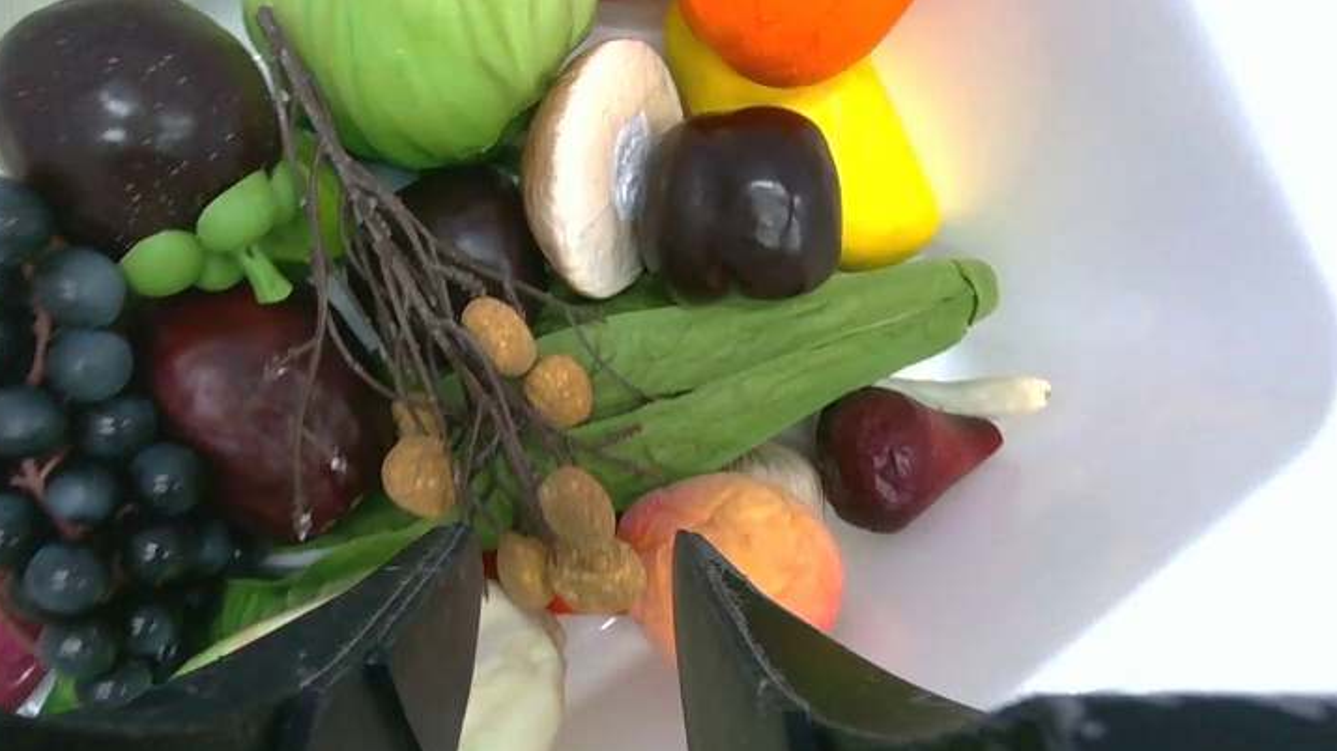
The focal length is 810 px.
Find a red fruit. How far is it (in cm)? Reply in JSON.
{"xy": [898, 449], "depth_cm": 25.5}
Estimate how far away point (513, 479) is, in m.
0.243
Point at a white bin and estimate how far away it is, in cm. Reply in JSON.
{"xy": [1124, 565], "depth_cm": 20.3}
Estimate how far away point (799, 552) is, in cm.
22.3
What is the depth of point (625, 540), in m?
0.241
